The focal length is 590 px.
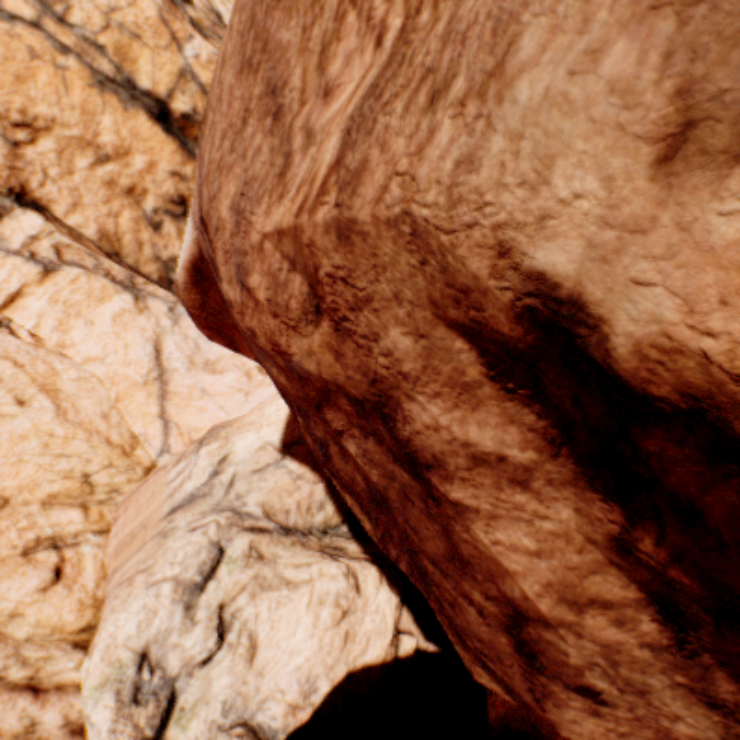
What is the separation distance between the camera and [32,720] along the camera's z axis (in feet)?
41.9

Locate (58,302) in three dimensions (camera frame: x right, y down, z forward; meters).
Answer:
(-9.94, -2.23, 20.17)

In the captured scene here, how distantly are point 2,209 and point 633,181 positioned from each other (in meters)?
23.2

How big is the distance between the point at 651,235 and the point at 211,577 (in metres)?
12.9

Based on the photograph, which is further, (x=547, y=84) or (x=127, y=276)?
(x=127, y=276)

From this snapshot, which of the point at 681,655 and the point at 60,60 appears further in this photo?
the point at 60,60

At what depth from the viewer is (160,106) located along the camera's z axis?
24605 millimetres

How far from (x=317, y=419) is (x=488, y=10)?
3.66 metres

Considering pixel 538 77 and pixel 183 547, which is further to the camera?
pixel 183 547

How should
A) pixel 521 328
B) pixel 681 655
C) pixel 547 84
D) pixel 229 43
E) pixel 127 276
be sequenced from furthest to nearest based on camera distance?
pixel 127 276, pixel 229 43, pixel 681 655, pixel 521 328, pixel 547 84

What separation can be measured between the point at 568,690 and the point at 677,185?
3.64 meters

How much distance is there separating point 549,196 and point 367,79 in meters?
1.74

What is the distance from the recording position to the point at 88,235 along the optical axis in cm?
2243

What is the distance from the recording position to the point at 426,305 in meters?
3.19

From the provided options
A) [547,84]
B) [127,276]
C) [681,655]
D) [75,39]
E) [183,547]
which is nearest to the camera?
[547,84]

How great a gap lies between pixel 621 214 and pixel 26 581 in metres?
16.6

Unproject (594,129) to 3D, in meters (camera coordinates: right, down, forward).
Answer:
(0.84, -0.90, 2.13)

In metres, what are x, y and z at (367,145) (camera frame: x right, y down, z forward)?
(0.00, -1.22, 3.22)

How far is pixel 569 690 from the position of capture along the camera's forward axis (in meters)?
4.09

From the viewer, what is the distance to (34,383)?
1815 cm

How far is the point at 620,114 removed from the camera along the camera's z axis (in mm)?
2033

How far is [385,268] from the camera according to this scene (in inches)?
127

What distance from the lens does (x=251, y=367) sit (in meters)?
20.3
